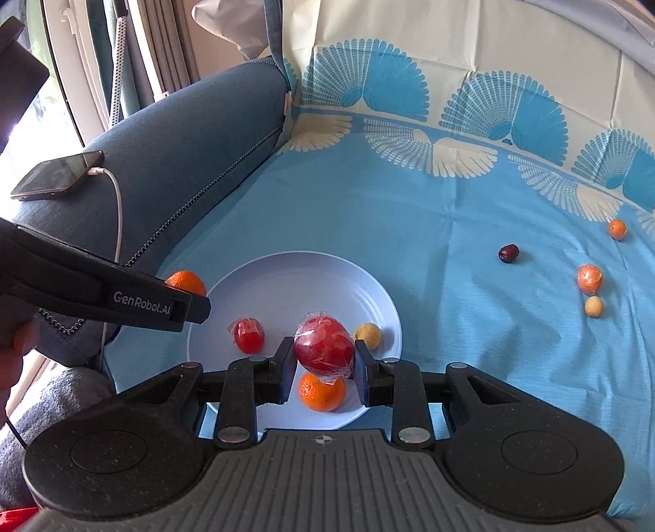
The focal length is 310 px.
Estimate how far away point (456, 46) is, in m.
0.414
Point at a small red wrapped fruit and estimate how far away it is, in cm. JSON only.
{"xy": [247, 335], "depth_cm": 26.8}
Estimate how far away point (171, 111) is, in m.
0.371
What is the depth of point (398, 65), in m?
0.478
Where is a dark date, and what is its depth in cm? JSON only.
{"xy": [508, 253], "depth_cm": 33.4}
